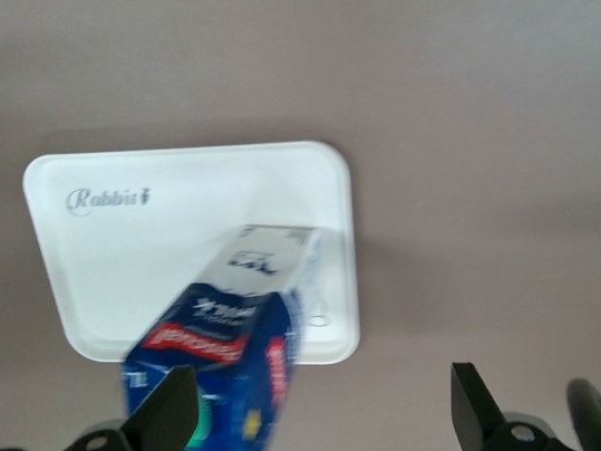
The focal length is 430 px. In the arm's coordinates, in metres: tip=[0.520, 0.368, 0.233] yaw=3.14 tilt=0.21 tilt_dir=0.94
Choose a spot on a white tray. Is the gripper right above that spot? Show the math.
White tray: at (120, 257)
Where the gripper would land: (371, 205)
Offset right in the picture: about -0.244 m
Offset up in the picture: about -0.053 m
Picture right, in the arm's axes = (cos(yaw), sin(yaw)) = (cos(3.14), sin(3.14)) = (-1.000, 0.002)
Picture up, in the arm's axes = (-sin(yaw), cos(yaw)) = (-0.002, -1.000)
Move = offset right * picture right + offset up * picture up = -0.244 * (-1.000, 0.002) + (-0.053) * (-0.002, -1.000) = (0.244, 0.053) m
New position = tip + move = (0.520, 0.368) + (0.244, 0.053) = (0.764, 0.421) m
Distance to move = sqrt(0.244^2 + 0.053^2) = 0.250 m
Lined up (within 0.02 m)? 0.250 >= 0.02, so no
